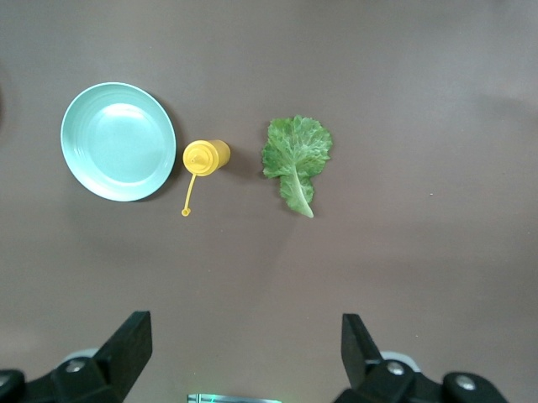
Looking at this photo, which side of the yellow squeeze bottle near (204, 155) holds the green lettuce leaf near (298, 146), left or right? right
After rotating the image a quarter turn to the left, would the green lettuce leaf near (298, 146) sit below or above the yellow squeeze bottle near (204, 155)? above
